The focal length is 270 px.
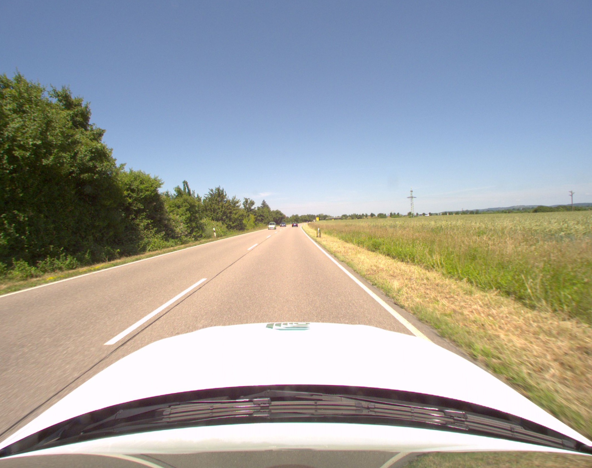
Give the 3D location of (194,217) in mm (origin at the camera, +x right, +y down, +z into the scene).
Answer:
(-10683, -1693, 27957)

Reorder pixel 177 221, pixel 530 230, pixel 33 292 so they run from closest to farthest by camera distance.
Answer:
pixel 33 292 < pixel 530 230 < pixel 177 221

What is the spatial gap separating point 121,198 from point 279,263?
11574mm

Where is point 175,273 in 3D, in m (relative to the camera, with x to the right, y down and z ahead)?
(-3.68, 1.19, 8.19)

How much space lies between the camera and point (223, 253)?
542 inches

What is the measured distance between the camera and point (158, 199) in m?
20.5

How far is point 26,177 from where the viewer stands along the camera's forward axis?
906cm

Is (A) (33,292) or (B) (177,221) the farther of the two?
(B) (177,221)

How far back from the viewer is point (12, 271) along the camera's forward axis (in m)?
8.70

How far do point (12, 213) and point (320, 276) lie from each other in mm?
10947

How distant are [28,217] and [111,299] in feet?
24.7

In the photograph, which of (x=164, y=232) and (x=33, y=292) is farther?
(x=164, y=232)

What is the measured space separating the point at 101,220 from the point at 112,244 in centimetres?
259

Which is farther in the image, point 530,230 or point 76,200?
point 76,200

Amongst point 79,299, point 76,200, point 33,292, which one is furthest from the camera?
point 76,200

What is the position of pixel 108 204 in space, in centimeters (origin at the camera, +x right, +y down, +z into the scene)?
(-994, -154, 1379)

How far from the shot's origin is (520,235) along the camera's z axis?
30.2 feet

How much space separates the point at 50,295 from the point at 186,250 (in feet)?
31.2

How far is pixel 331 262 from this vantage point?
10.2 meters

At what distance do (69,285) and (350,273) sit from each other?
24.5ft

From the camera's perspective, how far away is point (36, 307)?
4973 millimetres

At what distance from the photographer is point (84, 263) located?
11.2m

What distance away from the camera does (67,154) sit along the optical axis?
10620 mm
